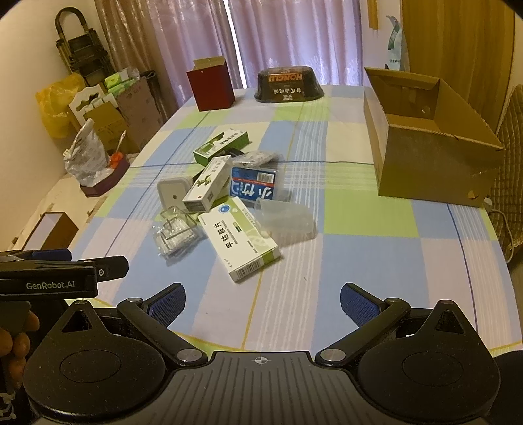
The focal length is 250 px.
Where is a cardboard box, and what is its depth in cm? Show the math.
Location: (244, 251)
Endpoints: (215, 250), (256, 226)
Size in pixels = √((256 - 215)² + (250 - 226)²) = 48 px
Actual size ≈ 6.2 cm
Depth = focal length × actual size / size in pixels = 250 × 6.2 / 48 = 32.3 cm
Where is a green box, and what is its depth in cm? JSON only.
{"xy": [229, 139], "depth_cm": 49.0}
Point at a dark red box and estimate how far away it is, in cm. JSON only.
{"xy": [209, 78], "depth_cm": 59.8}
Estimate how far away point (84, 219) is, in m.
0.911
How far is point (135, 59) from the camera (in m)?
1.422
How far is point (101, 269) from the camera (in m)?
0.155
